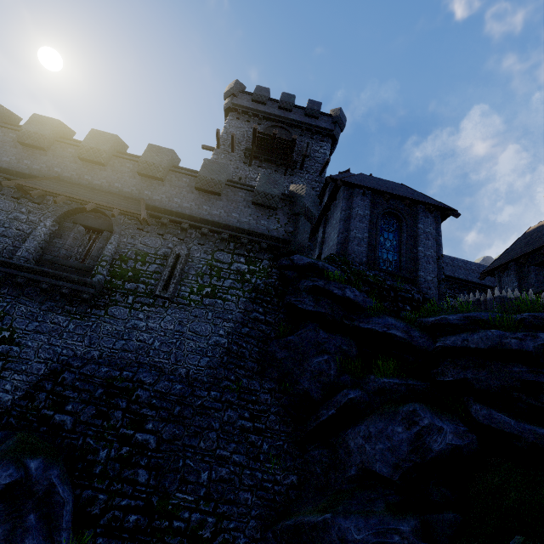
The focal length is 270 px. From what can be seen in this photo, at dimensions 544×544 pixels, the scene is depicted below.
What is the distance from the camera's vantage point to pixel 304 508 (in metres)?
8.48

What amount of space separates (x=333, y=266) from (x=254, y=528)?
32.8ft

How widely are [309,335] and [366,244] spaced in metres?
6.09

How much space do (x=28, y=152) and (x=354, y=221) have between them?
17.0 meters

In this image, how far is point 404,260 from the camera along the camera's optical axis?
1441 cm

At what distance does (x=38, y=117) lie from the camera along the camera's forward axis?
1390 centimetres

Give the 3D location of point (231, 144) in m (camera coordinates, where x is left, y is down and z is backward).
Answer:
(3.34, -10.52, -22.52)

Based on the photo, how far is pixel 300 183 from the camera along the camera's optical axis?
22891 mm

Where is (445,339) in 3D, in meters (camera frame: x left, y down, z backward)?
(-5.92, 2.30, -9.27)

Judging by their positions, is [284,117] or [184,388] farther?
[284,117]

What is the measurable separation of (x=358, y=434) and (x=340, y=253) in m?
8.23

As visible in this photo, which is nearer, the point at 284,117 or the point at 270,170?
the point at 270,170

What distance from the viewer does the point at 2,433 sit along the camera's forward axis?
29.6ft

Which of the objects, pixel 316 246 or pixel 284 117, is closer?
pixel 316 246

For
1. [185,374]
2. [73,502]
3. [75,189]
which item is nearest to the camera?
[73,502]

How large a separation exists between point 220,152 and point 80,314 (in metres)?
17.0

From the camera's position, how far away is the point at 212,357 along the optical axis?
37.4 ft

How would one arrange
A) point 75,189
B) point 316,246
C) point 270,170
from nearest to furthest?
point 75,189 → point 316,246 → point 270,170

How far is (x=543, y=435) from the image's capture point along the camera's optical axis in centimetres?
698

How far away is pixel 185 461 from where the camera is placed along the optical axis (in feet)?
31.0

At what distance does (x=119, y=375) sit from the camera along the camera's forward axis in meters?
10.5

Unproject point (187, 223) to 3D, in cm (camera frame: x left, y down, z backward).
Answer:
(414, -235, -1332)

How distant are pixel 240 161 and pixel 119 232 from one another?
13.2 meters
